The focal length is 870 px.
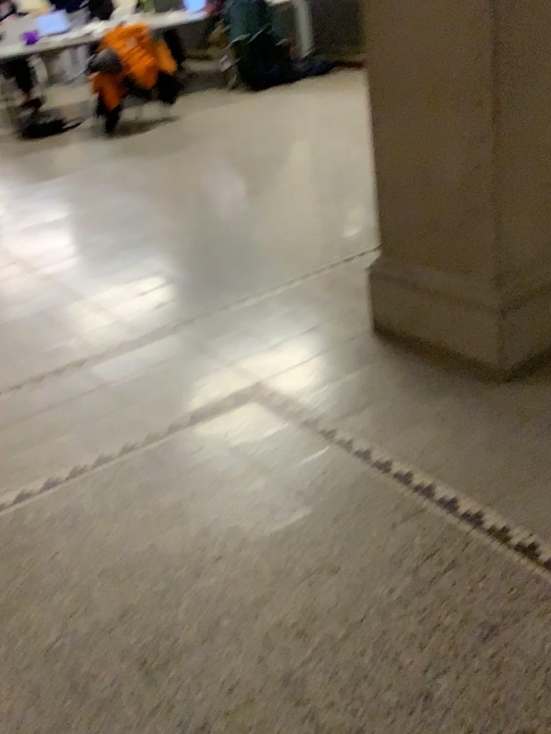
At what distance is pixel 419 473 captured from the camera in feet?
7.59

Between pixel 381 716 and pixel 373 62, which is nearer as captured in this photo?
pixel 381 716

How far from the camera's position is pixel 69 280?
13.2 feet

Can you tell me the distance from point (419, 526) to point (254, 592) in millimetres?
434

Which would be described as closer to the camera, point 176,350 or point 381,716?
point 381,716

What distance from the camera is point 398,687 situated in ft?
5.55

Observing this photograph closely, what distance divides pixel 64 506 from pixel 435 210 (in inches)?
56.9

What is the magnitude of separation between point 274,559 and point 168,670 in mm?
386

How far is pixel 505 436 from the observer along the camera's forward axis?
7.92 feet

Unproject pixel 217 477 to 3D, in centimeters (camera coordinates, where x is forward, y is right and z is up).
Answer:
(242, -16, -31)

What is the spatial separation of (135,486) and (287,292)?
53.0 inches

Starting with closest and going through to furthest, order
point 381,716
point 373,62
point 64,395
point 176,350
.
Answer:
point 381,716 → point 373,62 → point 64,395 → point 176,350

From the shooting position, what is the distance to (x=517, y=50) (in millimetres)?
2356

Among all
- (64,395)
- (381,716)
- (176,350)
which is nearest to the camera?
(381,716)

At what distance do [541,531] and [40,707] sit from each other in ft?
3.82

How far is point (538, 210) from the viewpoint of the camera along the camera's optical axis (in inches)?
103

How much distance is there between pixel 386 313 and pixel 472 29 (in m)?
1.03

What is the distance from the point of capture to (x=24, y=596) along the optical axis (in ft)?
6.78

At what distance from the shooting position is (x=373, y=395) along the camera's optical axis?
271cm

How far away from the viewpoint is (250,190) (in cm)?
493

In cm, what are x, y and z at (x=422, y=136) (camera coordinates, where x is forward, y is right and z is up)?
(270, 46, 72)

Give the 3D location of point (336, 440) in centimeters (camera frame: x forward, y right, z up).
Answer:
(251, 18, -21)
